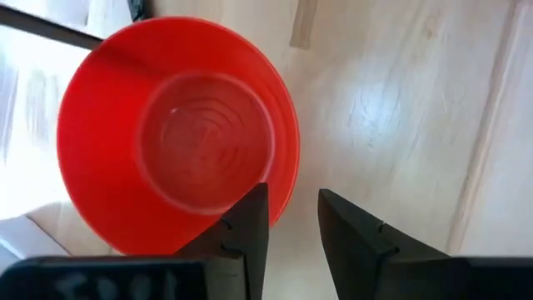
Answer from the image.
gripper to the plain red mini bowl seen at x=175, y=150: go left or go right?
Left
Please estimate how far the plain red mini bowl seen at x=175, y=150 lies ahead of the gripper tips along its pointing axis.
5.8 centimeters
